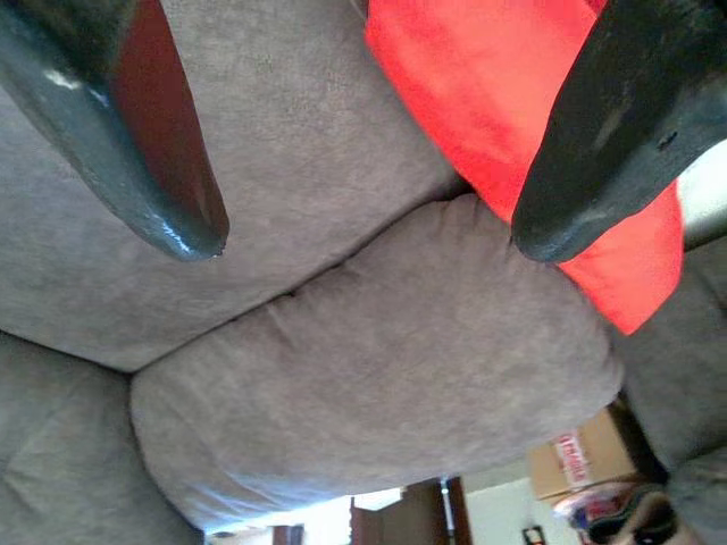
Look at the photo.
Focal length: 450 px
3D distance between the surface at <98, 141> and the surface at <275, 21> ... 27.8 centimetres.
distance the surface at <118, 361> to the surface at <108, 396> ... 4.4 centimetres.
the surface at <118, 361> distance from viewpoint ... 55.9 centimetres.
